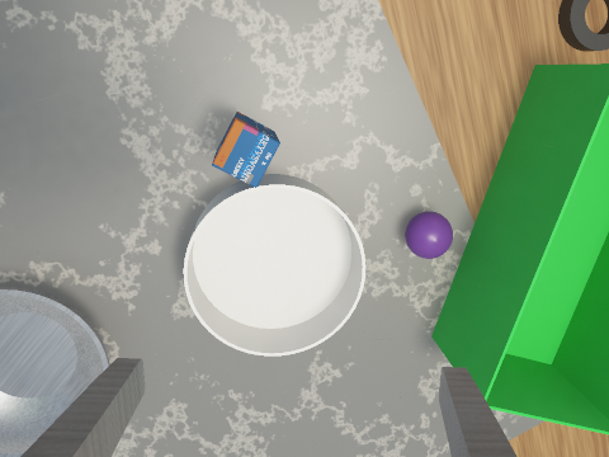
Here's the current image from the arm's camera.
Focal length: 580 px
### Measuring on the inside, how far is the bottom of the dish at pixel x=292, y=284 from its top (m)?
Approximately 0.04 metres.

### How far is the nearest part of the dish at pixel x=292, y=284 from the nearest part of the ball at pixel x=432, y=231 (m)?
Approximately 0.04 metres.

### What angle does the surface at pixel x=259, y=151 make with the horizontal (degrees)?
Approximately 0 degrees.

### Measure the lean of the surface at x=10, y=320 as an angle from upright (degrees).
Approximately 88 degrees.

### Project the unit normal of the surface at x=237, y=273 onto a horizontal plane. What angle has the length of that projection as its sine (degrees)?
Approximately 0 degrees.

